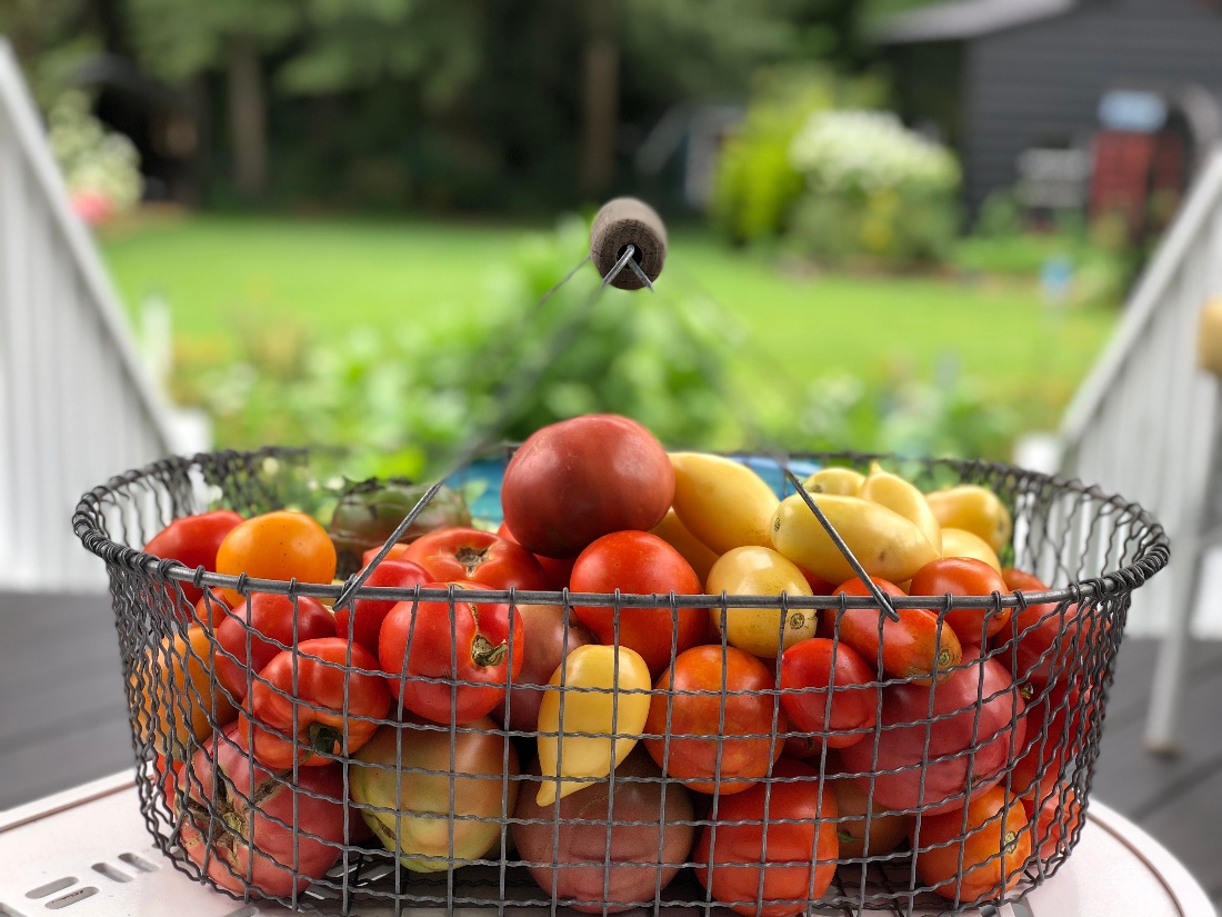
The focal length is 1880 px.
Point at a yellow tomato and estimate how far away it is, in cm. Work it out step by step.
Location: (180, 694)
Opposite edges: (176, 759), (190, 627)
Apparent size = sqrt((190 - 176)**2 + (759 - 627)**2) = 133 px
Real size ~ 5.2 cm
Distance from the camera = focal length * real size / apparent size = 1880 * 5.2 / 133 = 73.5 cm
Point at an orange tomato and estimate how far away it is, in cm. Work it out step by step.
Location: (278, 550)
Opposite edges: (217, 554), (333, 546)
Apparent size = sqrt((333 - 217)**2 + (554 - 546)**2) = 116 px
Real size ~ 4.7 cm
Distance from the camera = focal length * real size / apparent size = 1880 * 4.7 / 116 = 76.2 cm
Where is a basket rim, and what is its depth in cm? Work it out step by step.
Location: (571, 598)
Opposite edges: (72, 525), (1164, 554)
Apparent size = sqrt((1164 - 72)**2 + (554 - 525)**2) = 1092 px
Real size ~ 41.7 cm
Distance from the camera = focal length * real size / apparent size = 1880 * 41.7 / 1092 = 71.8 cm
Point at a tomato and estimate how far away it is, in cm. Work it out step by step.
Location: (586, 484)
Opposite edges: (502, 509), (668, 457)
Apparent size = sqrt((668 - 502)**2 + (509 - 457)**2) = 174 px
Real size ~ 7.0 cm
Distance from the camera = focal length * real size / apparent size = 1880 * 7.0 / 174 = 75.6 cm
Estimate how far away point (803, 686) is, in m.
0.697
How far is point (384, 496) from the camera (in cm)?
91.2
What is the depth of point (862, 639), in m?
0.705
